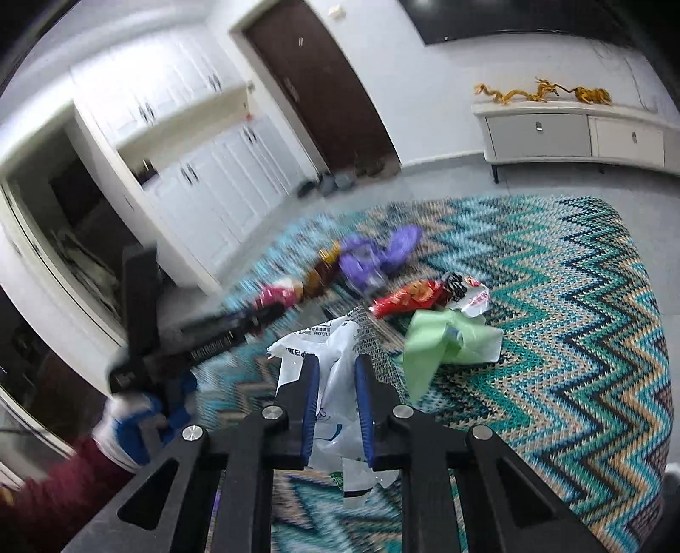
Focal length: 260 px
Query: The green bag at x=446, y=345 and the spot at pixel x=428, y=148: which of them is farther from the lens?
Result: My answer is the spot at pixel x=428, y=148.
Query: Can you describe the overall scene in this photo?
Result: A gripper's dark jaws with blue inner pads reach toward crumpled wrappers and bags lying on a patterned surface in a home. At the left, a gloved hand and a dark red sleeve are beside another black device. White cabinets, a dark brown door and a low cabinet with a golden ornament on top are in the background.
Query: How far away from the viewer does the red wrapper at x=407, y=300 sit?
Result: Somewhere near 22 centimeters.
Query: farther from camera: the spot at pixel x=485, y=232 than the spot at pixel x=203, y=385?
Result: No
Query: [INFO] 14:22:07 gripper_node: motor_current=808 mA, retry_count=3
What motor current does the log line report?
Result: The log line reports a motor current of 808 mA.
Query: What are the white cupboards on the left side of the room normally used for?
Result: They are normally used for storing household items or clothes.
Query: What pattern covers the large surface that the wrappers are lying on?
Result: It has a multicoloured zigzag pattern.
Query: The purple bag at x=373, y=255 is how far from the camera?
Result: About 27 centimeters from the camera.
